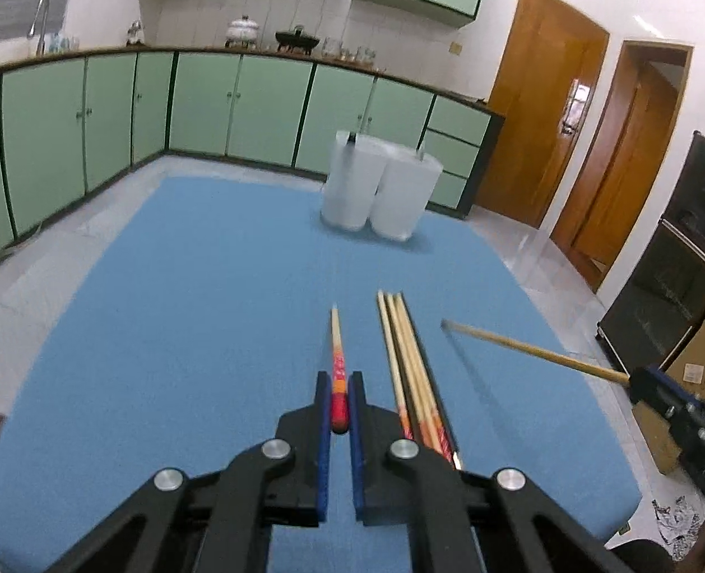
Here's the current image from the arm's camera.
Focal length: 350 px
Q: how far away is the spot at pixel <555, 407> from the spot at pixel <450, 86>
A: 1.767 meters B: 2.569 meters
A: B
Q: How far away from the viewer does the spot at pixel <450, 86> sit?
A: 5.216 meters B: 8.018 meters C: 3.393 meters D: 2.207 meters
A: D
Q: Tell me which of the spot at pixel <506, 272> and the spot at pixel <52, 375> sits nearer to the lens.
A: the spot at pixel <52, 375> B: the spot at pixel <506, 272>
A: A
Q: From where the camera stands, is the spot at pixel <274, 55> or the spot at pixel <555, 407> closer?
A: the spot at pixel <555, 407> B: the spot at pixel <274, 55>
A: A
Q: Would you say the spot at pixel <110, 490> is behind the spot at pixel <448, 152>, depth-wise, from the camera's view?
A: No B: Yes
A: A
